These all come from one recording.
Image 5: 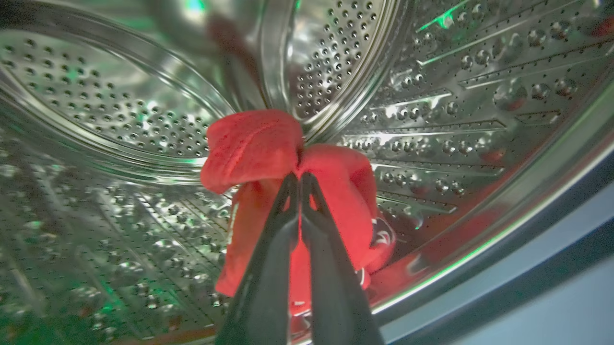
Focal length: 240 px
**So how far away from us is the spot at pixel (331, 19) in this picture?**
12.9 inches.

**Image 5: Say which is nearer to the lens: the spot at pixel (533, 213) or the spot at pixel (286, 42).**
The spot at pixel (533, 213).

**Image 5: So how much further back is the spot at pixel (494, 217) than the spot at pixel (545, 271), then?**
1.3 inches.

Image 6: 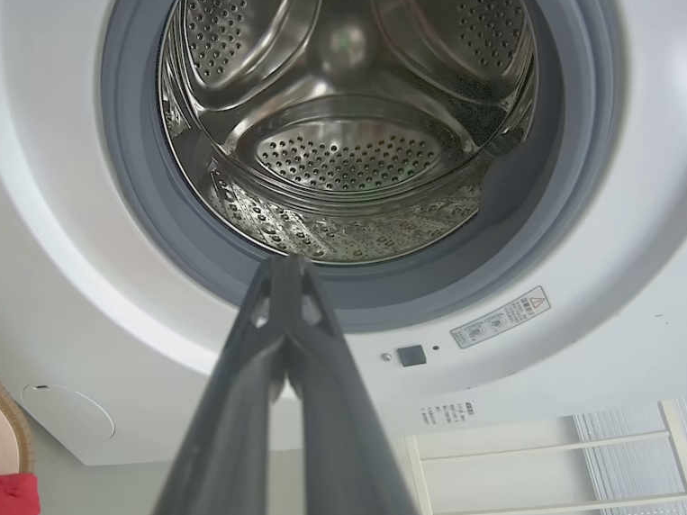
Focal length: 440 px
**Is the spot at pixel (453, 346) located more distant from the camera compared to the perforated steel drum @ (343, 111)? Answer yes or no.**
No.

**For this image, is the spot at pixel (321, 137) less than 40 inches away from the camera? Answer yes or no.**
Yes.

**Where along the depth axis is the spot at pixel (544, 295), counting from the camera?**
14.9 inches.

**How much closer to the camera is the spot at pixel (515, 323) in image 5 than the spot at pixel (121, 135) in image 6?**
7.0 inches.

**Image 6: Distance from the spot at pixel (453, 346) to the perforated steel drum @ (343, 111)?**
16.5 inches.

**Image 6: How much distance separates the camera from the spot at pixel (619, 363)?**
15.5 inches.

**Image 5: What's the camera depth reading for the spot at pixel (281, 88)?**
14.4 inches.

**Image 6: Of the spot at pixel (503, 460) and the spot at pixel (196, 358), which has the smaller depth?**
The spot at pixel (196, 358).

